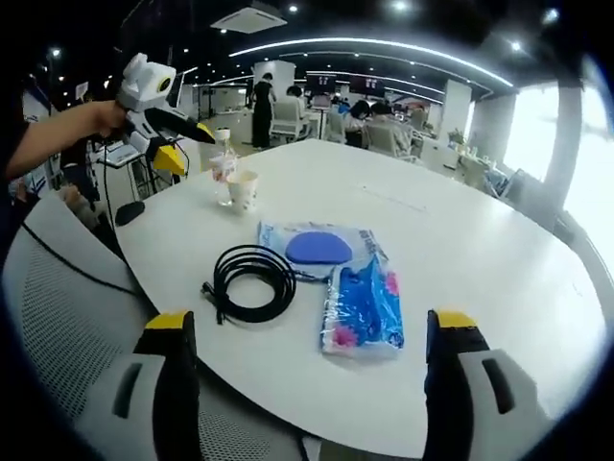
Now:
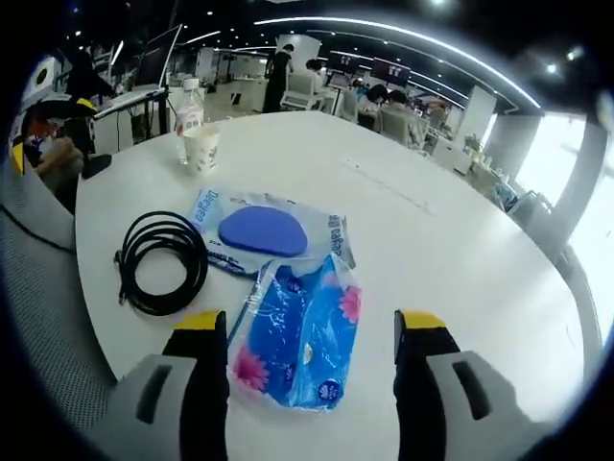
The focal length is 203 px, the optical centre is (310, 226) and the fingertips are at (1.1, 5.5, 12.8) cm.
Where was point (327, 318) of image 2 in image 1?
[382, 295]
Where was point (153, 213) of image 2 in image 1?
[235, 248]
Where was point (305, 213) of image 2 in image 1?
[342, 231]
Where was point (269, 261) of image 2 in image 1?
[332, 268]
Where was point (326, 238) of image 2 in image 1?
[363, 246]
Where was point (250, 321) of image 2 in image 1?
[335, 308]
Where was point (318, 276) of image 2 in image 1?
[371, 269]
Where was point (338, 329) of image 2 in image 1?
[390, 301]
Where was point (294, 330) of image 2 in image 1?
[365, 306]
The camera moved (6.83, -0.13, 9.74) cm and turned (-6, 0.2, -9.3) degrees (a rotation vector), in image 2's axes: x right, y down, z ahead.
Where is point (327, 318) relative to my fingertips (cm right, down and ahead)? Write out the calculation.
Same point in image 1: (382, 295)
Lens distortion: too large to triangulate
Depth by eye ≈ 15.8 cm
Right of the camera ≈ 1.5 cm
Down from the camera ≈ 7.7 cm
Offset = (right, down, depth) - fingertips = (1.5, 7.7, 15.8) - (1.1, 5.5, 12.8) = (0.4, 2.2, 3.0) cm
Between the fingers? no
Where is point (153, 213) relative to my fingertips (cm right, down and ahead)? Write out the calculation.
Same point in image 1: (235, 248)
Lens distortion: too large to triangulate
Depth by eye ≈ 21.4 cm
Right of the camera ≈ -21.3 cm
Down from the camera ≈ -1.7 cm
Offset = (right, down, depth) - fingertips = (-21.3, -1.7, 21.4) - (1.1, 5.5, 12.8) = (-22.4, -7.2, 8.6) cm
Between the fingers? no
